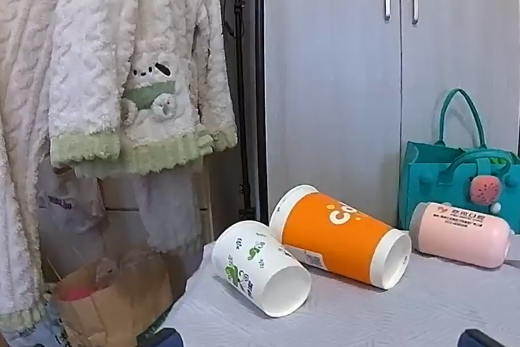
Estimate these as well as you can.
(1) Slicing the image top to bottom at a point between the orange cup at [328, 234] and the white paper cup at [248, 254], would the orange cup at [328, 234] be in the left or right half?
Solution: right
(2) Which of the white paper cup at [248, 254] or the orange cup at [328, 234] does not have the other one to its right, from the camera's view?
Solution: the orange cup
